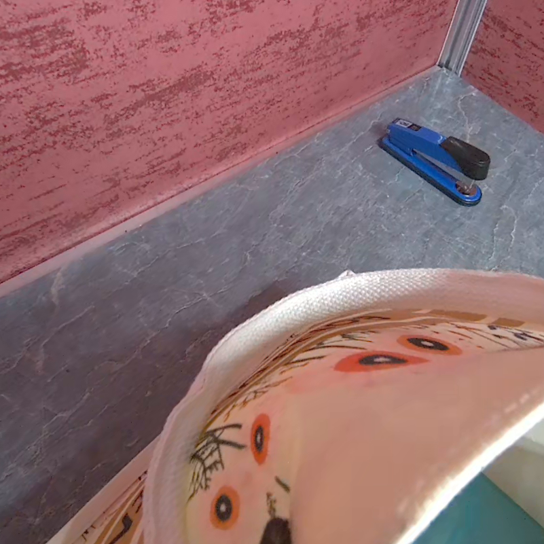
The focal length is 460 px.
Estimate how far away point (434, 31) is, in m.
0.751
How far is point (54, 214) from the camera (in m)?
0.488
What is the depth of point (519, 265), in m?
0.556
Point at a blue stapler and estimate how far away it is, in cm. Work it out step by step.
Pixel: (441, 157)
Opposite edges: (390, 123), (474, 179)
Span in pixels = sqrt((474 - 390)^2 + (179 - 123)^2) = 101 px
True span ≈ 13.3 cm
Depth = focal length * true span / span in pixels = 460 * 13.3 / 101 = 60.6 cm
